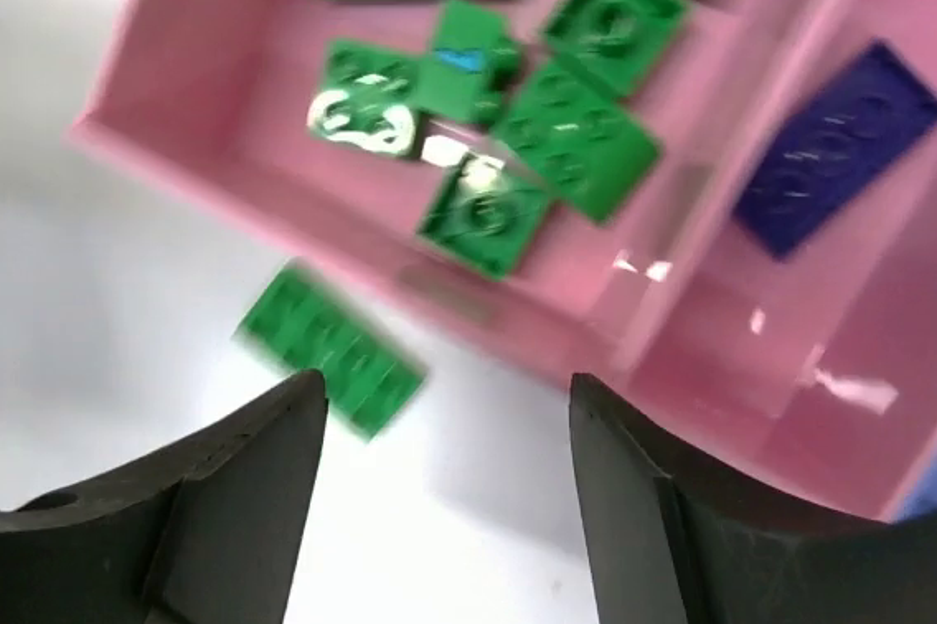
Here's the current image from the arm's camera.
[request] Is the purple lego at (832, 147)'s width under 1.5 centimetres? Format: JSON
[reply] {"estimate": false}
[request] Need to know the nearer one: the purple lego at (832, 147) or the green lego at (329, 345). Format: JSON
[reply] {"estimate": "purple lego"}
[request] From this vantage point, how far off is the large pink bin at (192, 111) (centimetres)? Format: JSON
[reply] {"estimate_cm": 20.1}
